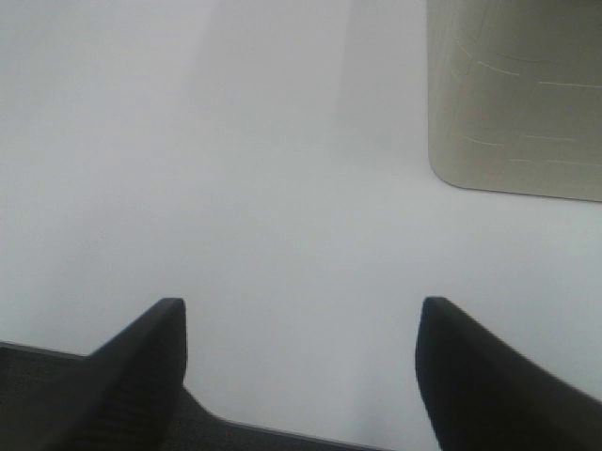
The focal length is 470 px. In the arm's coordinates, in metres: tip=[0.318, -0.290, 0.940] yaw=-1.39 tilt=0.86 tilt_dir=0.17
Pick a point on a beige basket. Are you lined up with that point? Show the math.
Beige basket: at (517, 93)
Where the gripper would land if lowered straight down: (291, 412)
Offset right in the picture ≈ 0.140 m
Offset up in the picture ≈ 0.174 m
Picture right, in the arm's axes = (cos(yaw), sin(yaw)) = (cos(-1.39), sin(-1.39)) = (0.180, -0.984)
Picture up, in the arm's axes = (-sin(yaw), cos(yaw)) = (0.984, 0.180)
Move = offset right × picture right + offset up × picture up = 0.140 × (0.180, -0.984) + 0.174 × (0.984, 0.180) = (0.196, -0.106) m
Target = tip + move = (0.318, -0.290) + (0.196, -0.106) = (0.514, -0.396) m
Distance to move = √(0.196² + (-0.106)²) = 0.223 m
Lined up (within 0.02 m)? 0.223 ≥ 0.02, so no
